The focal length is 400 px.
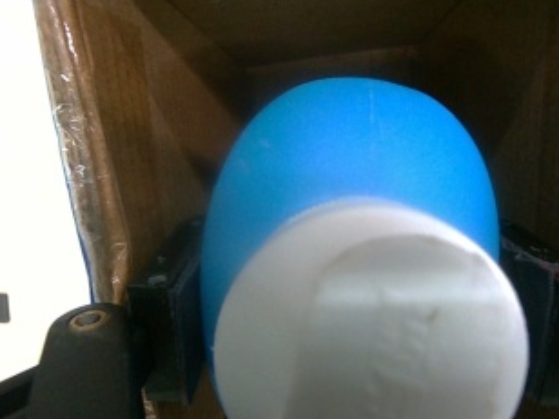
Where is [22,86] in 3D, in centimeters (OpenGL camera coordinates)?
(-15.7, 7.6, -25.2)

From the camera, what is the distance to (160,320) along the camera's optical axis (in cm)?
7.1

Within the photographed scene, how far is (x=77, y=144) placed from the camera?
68 millimetres

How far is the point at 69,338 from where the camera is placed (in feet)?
0.211

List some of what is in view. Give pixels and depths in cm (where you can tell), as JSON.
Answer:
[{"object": "carton", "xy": [104, 158]}, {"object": "white cap", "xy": [376, 321], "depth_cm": 5.3}]

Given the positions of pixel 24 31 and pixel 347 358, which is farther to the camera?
pixel 24 31

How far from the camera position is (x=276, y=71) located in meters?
0.233

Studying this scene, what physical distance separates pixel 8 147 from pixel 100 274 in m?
0.241

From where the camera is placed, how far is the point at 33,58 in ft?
0.813

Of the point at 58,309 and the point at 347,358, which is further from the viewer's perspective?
the point at 58,309

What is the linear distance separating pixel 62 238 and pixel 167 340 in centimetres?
23.7

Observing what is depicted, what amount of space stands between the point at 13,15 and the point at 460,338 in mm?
294

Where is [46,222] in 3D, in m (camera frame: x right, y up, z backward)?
(-0.154, -0.008, -0.271)

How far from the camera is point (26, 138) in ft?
0.851

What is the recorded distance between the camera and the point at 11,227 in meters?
0.274

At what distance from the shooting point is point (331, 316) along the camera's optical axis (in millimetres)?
54

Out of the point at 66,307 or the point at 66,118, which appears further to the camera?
the point at 66,307

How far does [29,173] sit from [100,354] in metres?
0.247
